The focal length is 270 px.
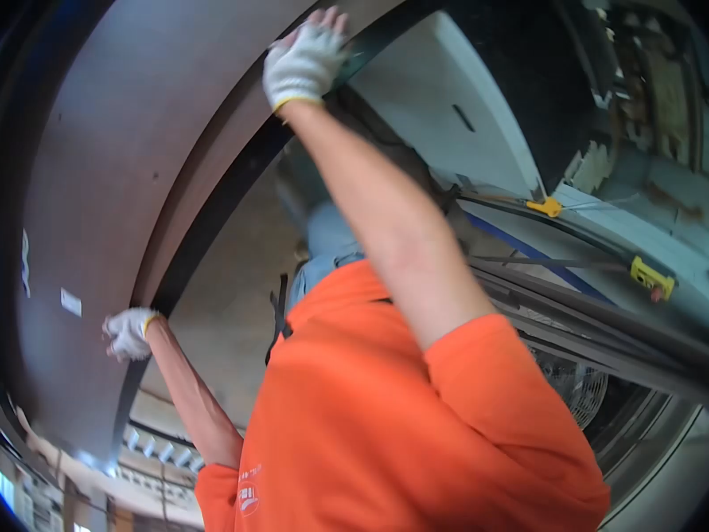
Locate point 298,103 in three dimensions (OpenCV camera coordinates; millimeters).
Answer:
(-71, -208, 300)

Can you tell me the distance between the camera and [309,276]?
59.0 cm

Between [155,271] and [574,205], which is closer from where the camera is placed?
[155,271]

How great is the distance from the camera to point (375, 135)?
3.690ft

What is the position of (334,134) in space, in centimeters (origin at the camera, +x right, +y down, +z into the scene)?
(-2.1, -14.1, 26.9)

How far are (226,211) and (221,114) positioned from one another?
15.8cm

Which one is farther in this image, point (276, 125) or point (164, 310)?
point (164, 310)

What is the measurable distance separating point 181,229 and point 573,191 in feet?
3.119

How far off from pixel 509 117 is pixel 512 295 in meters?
0.589

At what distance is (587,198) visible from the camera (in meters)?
0.533

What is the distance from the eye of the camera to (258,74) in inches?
11.62

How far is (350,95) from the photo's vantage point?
112.4cm

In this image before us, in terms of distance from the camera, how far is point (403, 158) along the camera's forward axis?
1.174m

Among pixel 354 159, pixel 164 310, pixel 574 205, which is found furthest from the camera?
pixel 574 205

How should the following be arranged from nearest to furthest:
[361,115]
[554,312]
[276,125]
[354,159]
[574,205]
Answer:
[354,159]
[276,125]
[574,205]
[554,312]
[361,115]

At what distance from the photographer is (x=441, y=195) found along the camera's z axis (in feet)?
4.515

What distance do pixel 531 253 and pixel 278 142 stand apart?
120.8 cm

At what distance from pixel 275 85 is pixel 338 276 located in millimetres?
341

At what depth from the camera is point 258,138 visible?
35.7 cm

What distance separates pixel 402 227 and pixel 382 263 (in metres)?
0.037

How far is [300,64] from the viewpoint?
0.279 meters

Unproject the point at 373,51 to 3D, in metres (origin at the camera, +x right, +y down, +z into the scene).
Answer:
(0.032, -0.353, 0.347)
